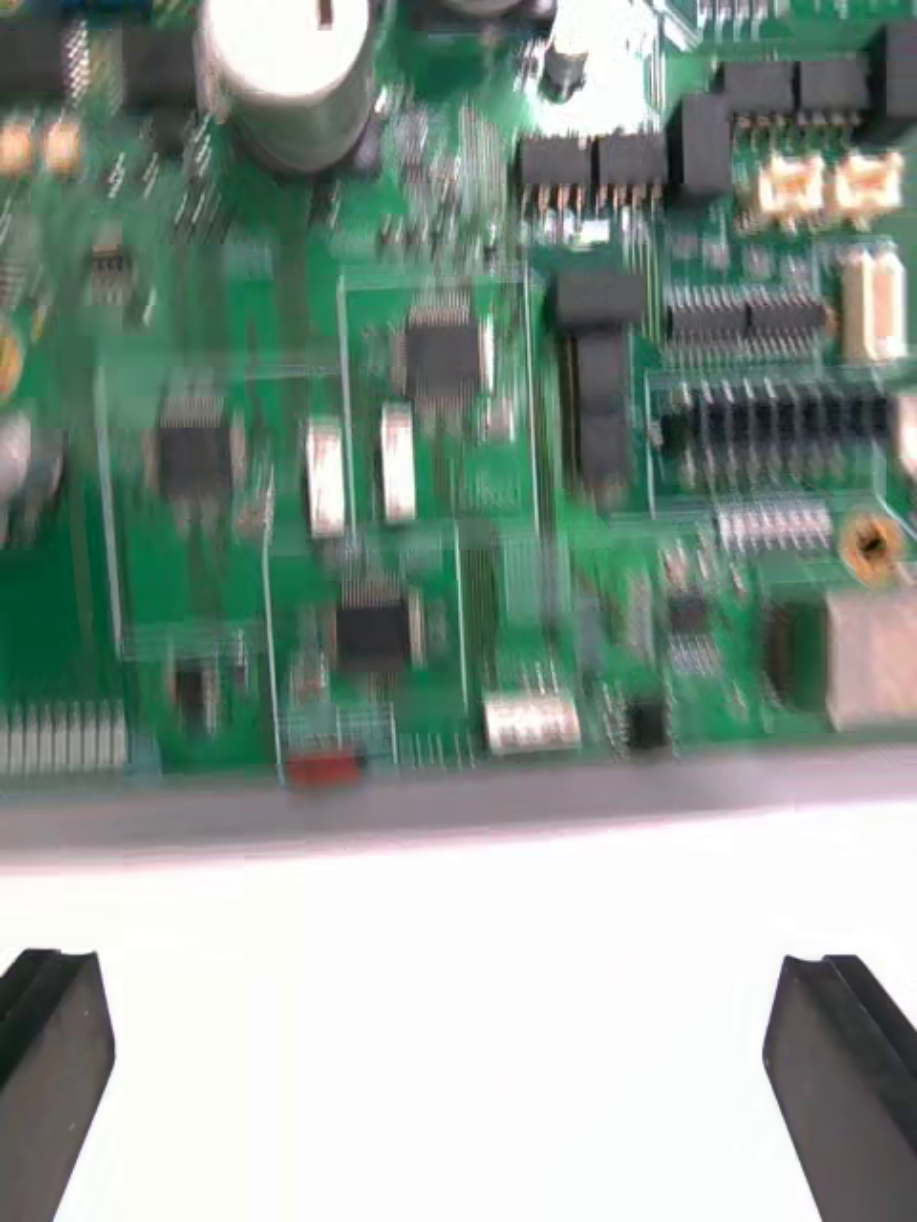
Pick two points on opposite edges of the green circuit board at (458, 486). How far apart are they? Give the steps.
True size ≈ 9.8 cm
Edges: (458, 18), (458, 768)
Apparent size = 768 - 18 = 750 px
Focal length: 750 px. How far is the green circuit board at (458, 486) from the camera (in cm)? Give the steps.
Distance = focal length * true size / apparent size = 750 * 9.8 / 750 = 9.8 cm
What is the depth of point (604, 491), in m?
0.102
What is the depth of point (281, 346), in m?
0.099
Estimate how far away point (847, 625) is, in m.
0.092
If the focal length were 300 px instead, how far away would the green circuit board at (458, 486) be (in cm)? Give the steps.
Distance = focal length * true size / apparent size = 300 * 9.8 / 750 = 3.9 cm
